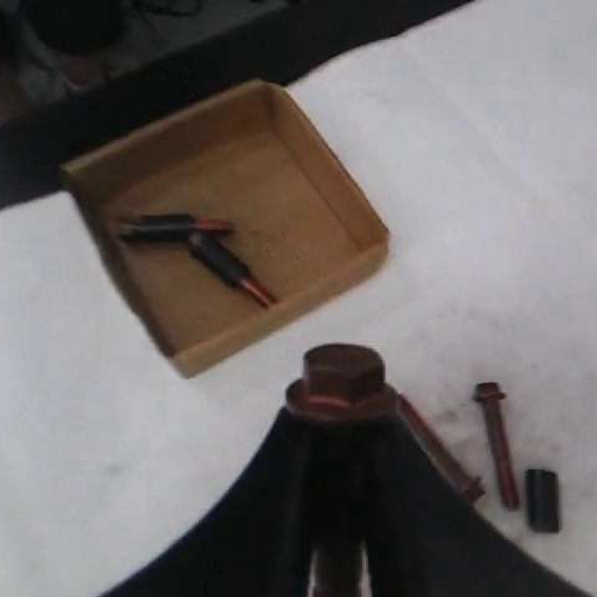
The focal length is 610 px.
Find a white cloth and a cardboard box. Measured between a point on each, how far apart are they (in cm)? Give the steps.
White cloth: pixel (535, 144), depth ≈ 48.7 cm
Cardboard box: pixel (241, 156), depth ≈ 46.5 cm
Offset in the image plane ≈ 22.8 cm
Depth offset = 48.7 − 46.5 = 2.2 cm
Straight-line distance = √(offset in the image plane² + depth offset²) = √(22.8² + 2.2²) = 22.9 cm
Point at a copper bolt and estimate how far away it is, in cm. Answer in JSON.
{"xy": [487, 396], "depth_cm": 39.1}
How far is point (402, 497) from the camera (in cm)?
8.2
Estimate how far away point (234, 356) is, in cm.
40.3
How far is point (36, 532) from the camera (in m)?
0.35
